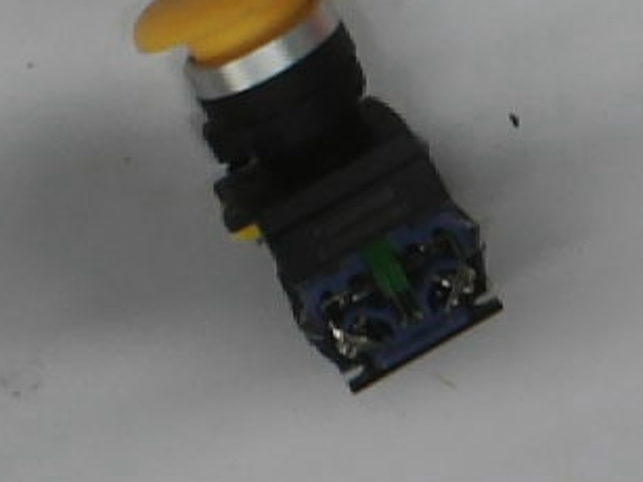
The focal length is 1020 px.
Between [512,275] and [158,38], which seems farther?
[512,275]

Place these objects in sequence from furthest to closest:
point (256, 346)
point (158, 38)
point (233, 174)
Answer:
1. point (256, 346)
2. point (233, 174)
3. point (158, 38)

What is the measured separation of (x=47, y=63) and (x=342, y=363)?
79 millimetres

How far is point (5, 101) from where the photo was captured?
7.58 inches

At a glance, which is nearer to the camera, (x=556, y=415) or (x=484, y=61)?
(x=484, y=61)

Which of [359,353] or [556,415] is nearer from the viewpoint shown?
[359,353]

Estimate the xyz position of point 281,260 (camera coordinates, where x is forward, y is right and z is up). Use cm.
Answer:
(18.1, -0.7, -0.3)

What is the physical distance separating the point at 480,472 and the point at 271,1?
0.386ft

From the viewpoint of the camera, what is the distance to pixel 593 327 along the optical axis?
0.225m

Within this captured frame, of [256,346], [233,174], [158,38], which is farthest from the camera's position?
[256,346]

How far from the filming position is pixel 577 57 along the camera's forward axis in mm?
208

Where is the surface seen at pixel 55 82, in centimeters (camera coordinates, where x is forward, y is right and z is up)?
(19.3, -5.0, 3.0)

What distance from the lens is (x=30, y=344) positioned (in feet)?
0.676

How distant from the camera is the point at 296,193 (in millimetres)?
179

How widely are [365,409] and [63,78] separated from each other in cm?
9.3

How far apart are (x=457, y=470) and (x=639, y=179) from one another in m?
0.074

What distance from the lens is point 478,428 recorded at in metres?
0.227

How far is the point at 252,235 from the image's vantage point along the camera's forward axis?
0.184 meters

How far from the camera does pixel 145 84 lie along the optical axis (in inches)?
7.73

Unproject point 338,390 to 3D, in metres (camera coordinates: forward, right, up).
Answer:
(0.220, 0.004, -0.031)

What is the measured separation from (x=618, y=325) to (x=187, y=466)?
0.319 feet

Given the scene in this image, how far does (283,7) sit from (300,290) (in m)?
0.050

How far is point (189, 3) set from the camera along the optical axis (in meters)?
0.168
